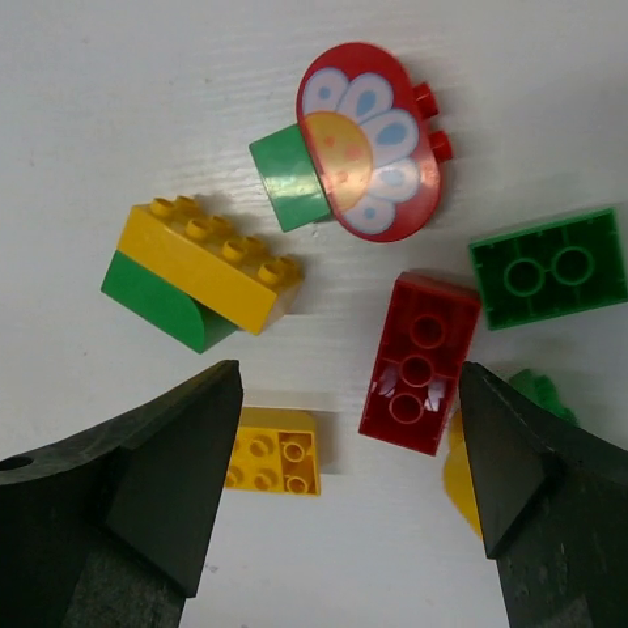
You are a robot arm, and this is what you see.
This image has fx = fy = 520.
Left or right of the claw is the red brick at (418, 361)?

Right

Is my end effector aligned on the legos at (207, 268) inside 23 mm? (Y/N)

N

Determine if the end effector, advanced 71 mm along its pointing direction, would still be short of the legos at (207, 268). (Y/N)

N

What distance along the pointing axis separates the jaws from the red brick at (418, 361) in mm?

Roughly 29 mm

